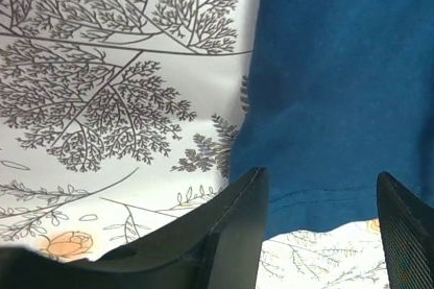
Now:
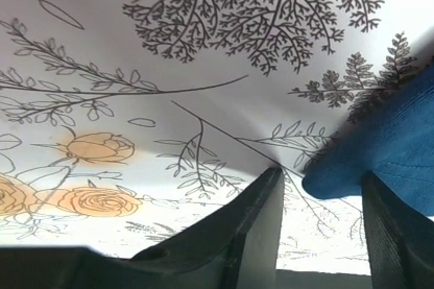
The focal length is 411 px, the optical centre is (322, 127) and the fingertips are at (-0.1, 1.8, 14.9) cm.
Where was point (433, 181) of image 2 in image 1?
[311, 200]
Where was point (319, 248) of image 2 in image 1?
out of view
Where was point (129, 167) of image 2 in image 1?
[94, 254]
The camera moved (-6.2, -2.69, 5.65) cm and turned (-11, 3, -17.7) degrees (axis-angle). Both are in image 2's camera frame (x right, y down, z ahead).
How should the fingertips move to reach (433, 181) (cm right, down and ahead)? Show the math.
Match in image 1: (311, 200)
Lens distortion: small
Corrected for the turn = (311, 200) rotated by (11, -3, 17.7) degrees = (281, 112)
Shift in x = 281 - 433 = -152 px
Pixels from centre = 281 - 322 = -41 px
Depth = (focal length · move right - pixels from centre · move ahead) / shift = (411 · (-6.2) - (-41) · 5.65) / (-152) = (-2548.2 - (-231.65)) / (-152) = -2316.55 / (-152) = 15.2 cm
Right of the camera = (x - centre x) · depth / focal length = (433 - 322) · 15.2 / 411 = 4.1 cm
Down from the camera = (y - centre y) · depth / focal length = (181 - 127) · 15.2 / 411 = 2.0 cm
Offset = (right, down, depth) - fingertips = (4.1, 2.0, 15.2) - (-0.1, 1.8, 14.9) = (4.2, 0.2, 0.3) cm
Would the fingertips close on that exact spot? maybe
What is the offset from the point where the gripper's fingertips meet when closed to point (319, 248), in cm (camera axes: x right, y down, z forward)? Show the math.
Match in image 1: out of view, so can't triangulate
Estimated depth ≈ 22.4 cm
Right of the camera = (x - centre x) · depth / focal length = (319 - 322) · 22.4 / 411 = -0.2 cm
Down from the camera = (y - centre y) · depth / focal length = (248 - 127) · 22.4 / 411 = 6.6 cm
Offset = (right, down, depth) - fingertips = (-0.2, 6.6, 22.4) - (-0.1, 1.8, 14.9) = (-0.1, 4.8, 7.5) cm
Would the fingertips close on that exact spot? no
